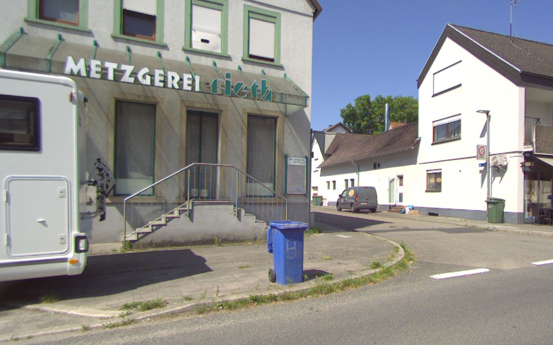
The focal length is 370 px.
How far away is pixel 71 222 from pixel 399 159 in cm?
2252

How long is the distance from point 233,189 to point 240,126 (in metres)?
1.78

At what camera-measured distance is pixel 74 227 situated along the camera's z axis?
16.2 feet

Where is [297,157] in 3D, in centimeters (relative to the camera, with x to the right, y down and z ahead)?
(64, -46, 1143)

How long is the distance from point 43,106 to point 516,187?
1729 centimetres

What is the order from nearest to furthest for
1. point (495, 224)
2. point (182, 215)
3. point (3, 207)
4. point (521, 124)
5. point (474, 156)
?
point (3, 207)
point (182, 215)
point (495, 224)
point (521, 124)
point (474, 156)

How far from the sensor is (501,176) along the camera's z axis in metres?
16.2

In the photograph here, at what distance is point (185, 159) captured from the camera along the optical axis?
1093 centimetres

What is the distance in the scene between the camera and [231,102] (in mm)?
10773

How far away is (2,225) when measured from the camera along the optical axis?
463 cm

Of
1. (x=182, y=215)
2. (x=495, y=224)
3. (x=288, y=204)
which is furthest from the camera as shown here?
(x=495, y=224)

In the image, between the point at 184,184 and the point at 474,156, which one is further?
the point at 474,156

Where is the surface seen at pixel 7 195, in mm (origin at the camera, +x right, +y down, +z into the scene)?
(-3191, 266, 4678)

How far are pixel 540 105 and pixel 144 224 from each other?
19.5 metres

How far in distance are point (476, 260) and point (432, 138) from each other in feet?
49.9

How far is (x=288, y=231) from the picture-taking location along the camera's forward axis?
5.45 m

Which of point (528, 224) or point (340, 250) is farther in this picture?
point (528, 224)

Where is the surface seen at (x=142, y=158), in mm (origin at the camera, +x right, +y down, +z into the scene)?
(-3524, -356, 10090)

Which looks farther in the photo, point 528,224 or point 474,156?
point 474,156

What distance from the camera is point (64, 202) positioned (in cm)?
491

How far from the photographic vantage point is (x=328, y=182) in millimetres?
38168

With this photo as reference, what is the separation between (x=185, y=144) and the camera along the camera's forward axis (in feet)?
35.9

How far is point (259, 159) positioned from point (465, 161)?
41.3ft
